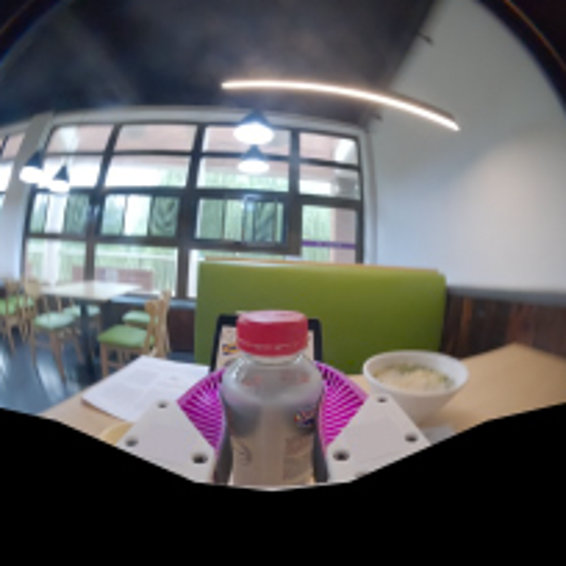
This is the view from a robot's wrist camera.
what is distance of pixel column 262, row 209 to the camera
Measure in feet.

Roughly 8.9 feet

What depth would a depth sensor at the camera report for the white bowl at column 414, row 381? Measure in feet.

Roughly 1.1 feet

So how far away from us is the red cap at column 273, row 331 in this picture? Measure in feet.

Roughly 0.3 feet

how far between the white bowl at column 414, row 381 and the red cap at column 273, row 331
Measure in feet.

Roughly 1.2 feet

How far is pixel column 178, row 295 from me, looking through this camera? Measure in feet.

Roughly 8.8 feet

